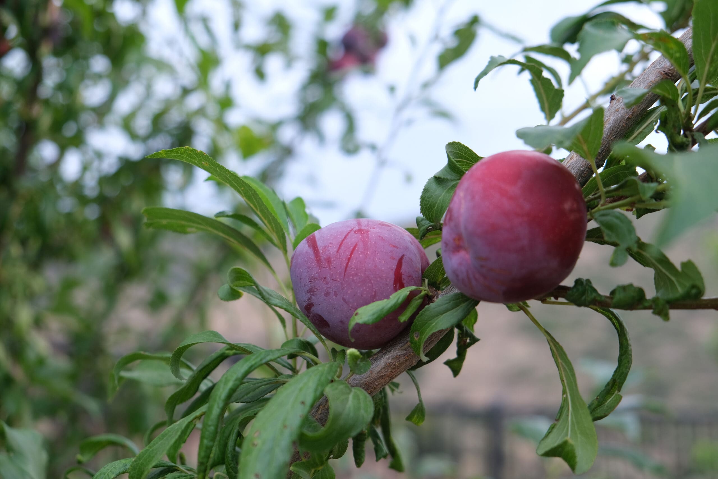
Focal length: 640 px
Q1. what is distance of the tree branch seen at (582, 172) to the camera
Answer in cm. A rough figure will do. Tell me briefly.
A1. Roughly 24 centimetres.

Q2. What depth does the camera see the narrow elongated leaf seen at (568, 419) at in cm? A rough figure will do. Tell me briefly.
A2. Roughly 22 centimetres from the viewpoint.

